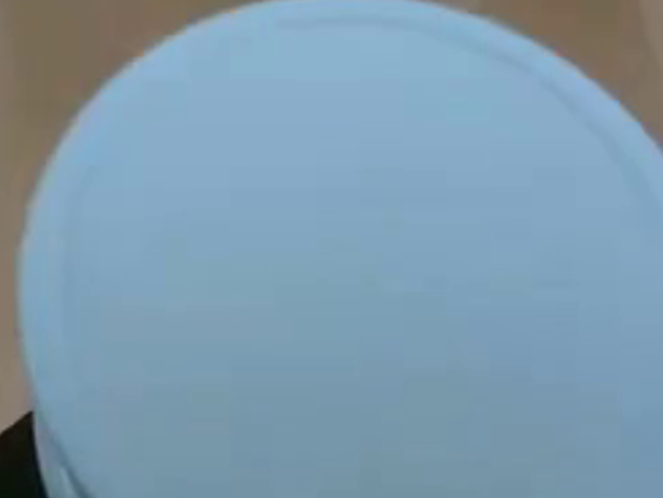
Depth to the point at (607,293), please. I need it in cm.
Estimated at 6.6 cm.

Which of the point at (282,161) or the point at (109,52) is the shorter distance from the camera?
The nearer one is the point at (282,161).

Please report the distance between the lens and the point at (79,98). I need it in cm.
23.2 cm or so.

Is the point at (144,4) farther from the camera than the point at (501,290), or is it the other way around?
The point at (144,4) is the farther one.

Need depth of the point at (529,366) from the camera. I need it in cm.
It's roughly 6.3 cm from the lens.

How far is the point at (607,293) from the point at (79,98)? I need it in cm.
That's roughly 19.3 cm.

